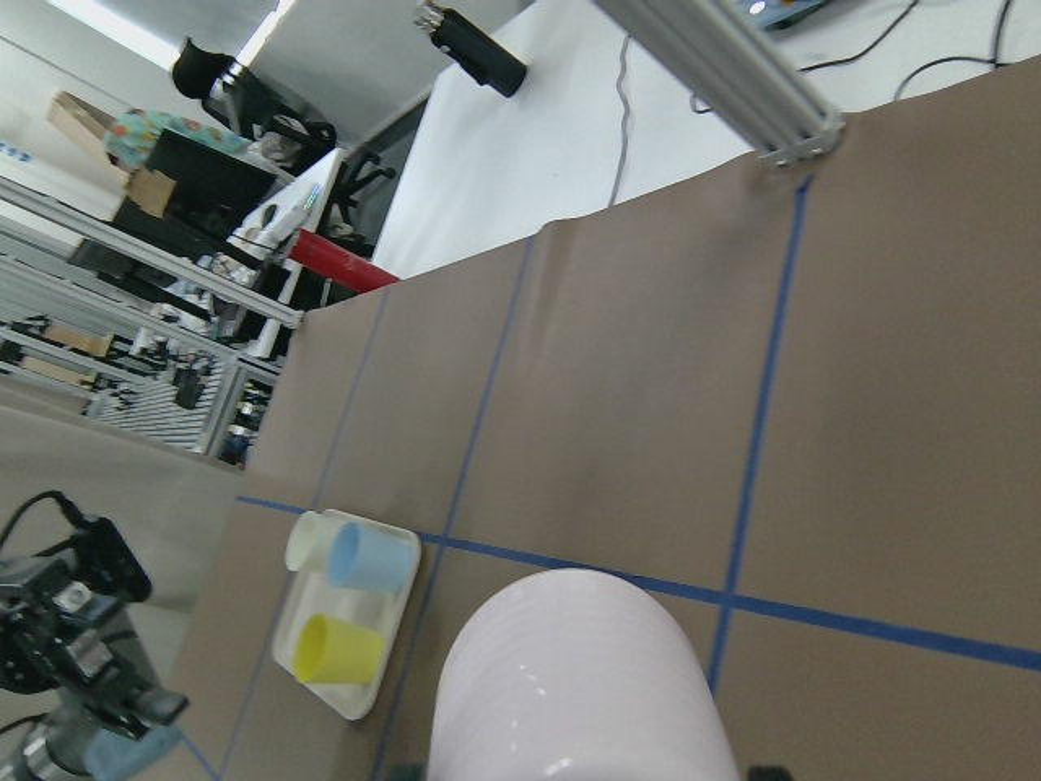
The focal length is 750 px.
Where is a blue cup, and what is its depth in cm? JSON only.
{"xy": [370, 560], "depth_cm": 83.7}
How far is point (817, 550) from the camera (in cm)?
50.9
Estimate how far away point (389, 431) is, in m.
1.08
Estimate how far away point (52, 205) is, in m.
1.31
